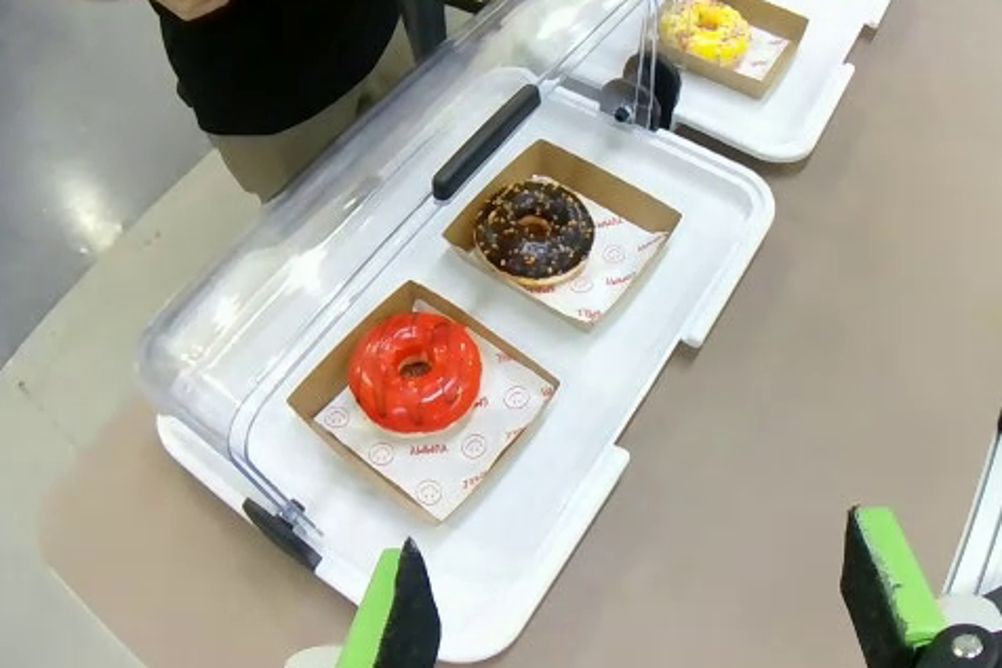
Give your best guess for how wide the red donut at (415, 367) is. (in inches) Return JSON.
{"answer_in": 3.5}
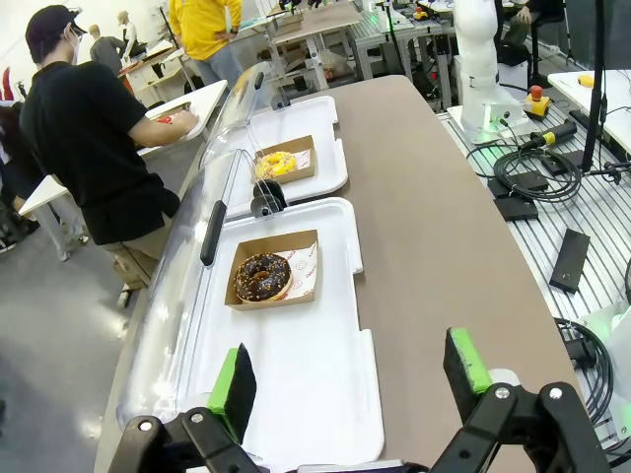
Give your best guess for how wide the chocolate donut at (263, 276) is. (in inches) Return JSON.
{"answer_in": 3.5}
